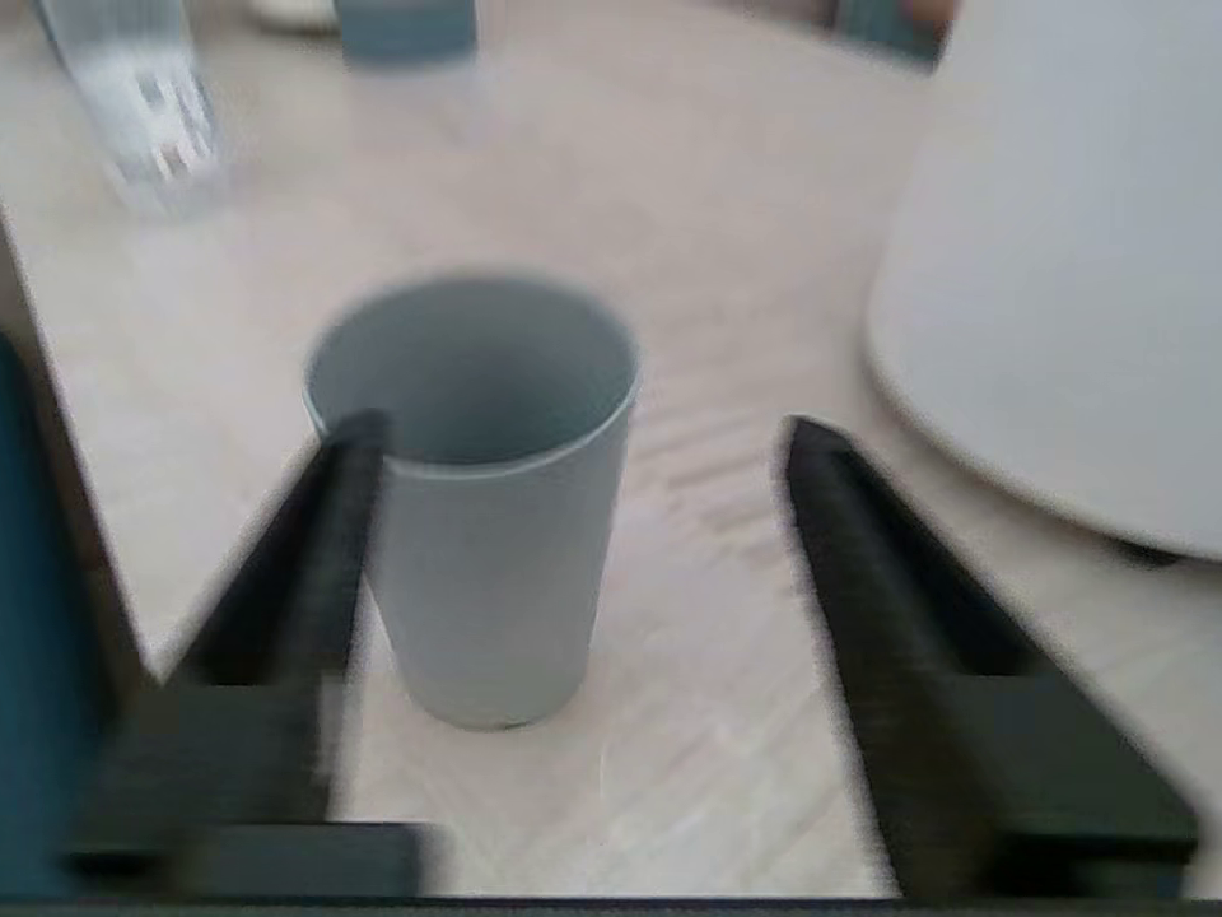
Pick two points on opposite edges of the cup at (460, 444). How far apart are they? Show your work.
Real size ~ 12.0 cm
Endpoints: (413, 696), (492, 276)
Size in pixels = sqrt((492 - 413)**2 + (696 - 276)**2) = 427 px
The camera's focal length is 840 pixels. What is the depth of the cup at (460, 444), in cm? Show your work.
Depth = focal length * real size / size in pixels = 840 * 12.0 / 427 = 23.6 cm
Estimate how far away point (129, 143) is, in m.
0.499
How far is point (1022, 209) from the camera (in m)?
0.259
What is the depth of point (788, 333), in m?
0.398
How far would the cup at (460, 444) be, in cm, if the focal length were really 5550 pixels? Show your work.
Depth = focal length * real size / size in pixels = 5550 * 12.0 / 427 = 156.0 cm
